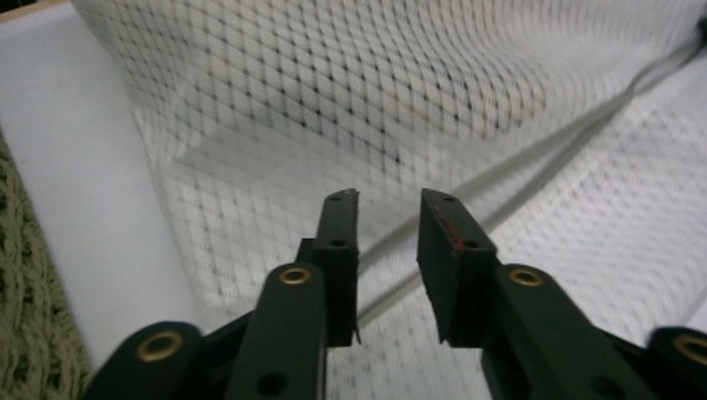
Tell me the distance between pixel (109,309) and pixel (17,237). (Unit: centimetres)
Approximately 4.5cm

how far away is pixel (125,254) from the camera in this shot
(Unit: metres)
Approximately 0.158m

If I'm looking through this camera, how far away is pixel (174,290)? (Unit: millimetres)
Approximately 148mm

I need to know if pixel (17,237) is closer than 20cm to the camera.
Yep

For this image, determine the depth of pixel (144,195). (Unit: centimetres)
Approximately 17.6cm

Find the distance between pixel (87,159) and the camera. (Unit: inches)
Approximately 7.6in

